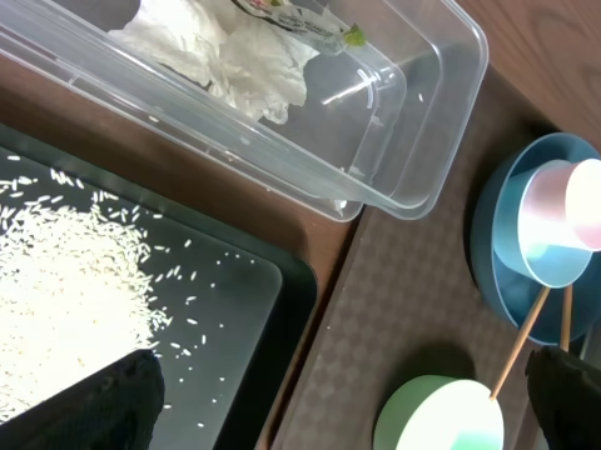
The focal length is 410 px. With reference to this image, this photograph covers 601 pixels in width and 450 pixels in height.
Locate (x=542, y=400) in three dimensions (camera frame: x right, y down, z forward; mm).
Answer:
(54, 39, 85)

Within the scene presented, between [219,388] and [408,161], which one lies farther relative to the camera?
[219,388]

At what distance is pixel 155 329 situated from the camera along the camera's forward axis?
27.0 centimetres

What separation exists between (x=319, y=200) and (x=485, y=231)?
0.154 metres

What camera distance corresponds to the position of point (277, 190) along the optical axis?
29.8 cm

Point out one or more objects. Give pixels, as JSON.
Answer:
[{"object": "clear tub", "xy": [426, 138]}]

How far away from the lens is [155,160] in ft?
0.881

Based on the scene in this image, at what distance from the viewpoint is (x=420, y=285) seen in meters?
0.354

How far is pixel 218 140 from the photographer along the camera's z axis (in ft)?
0.875

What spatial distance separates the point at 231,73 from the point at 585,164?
28.2cm

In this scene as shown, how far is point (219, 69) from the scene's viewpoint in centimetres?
24.6

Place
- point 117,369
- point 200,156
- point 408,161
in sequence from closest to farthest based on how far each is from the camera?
1. point 117,369
2. point 408,161
3. point 200,156

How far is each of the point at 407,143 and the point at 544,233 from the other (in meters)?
0.154

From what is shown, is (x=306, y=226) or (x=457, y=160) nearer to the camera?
(x=306, y=226)

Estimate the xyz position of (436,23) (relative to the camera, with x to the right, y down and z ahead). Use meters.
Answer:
(0.085, -0.126, 0.245)

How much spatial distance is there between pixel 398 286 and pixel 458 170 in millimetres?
125

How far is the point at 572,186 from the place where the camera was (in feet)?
0.987

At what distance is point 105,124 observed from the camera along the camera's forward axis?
0.843 feet
